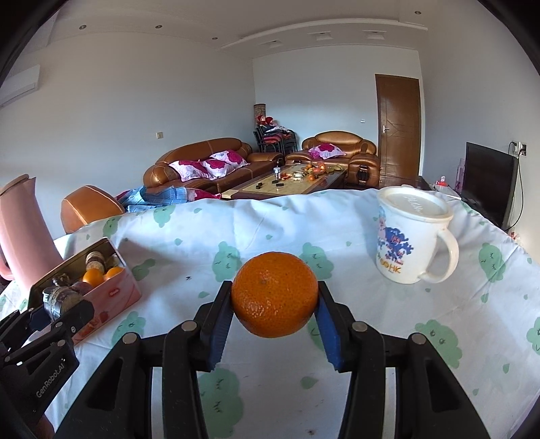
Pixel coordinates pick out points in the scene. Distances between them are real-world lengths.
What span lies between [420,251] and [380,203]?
0.070 meters

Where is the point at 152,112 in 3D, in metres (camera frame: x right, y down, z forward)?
(-1.628, -1.629, 2.121)

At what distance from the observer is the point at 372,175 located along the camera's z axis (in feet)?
9.057

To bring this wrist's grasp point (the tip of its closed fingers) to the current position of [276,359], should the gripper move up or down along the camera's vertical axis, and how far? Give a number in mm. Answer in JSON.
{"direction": "down", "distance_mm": 72}

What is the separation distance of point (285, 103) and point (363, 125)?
5.466 ft

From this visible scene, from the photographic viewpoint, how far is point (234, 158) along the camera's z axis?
289.8 centimetres

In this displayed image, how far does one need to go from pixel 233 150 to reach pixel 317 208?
10.738ft

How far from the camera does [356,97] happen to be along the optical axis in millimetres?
3085

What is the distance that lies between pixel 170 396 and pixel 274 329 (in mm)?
59

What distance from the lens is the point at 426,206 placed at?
0.196 metres

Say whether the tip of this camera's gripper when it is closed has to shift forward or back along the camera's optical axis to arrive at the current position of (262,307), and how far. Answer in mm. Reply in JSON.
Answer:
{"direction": "back", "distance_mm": 39}

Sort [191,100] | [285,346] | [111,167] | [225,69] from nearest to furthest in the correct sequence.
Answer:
[285,346] → [111,167] → [191,100] → [225,69]

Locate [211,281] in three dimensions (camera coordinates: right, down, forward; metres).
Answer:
(-0.077, 0.062, 0.252)

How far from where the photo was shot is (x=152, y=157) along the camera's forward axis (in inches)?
91.47

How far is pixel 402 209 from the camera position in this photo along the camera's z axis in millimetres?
177

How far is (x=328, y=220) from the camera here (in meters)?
0.294

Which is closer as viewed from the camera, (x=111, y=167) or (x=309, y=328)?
(x=309, y=328)

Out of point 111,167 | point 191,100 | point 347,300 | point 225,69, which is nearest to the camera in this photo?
point 347,300

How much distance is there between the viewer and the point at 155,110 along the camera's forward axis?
2.150 meters

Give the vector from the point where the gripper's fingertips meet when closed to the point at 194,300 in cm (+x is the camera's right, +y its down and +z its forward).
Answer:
(-9.3, 4.3, 9.4)

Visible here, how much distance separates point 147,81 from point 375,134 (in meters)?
3.931

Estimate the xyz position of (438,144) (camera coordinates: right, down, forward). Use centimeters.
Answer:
(266.4, -142.2, 229.6)

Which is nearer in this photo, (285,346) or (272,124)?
(285,346)

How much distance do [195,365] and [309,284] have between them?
0.212 feet

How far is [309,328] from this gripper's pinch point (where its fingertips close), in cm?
8.2

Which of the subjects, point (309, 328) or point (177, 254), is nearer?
point (309, 328)

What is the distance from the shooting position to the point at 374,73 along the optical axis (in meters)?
2.678
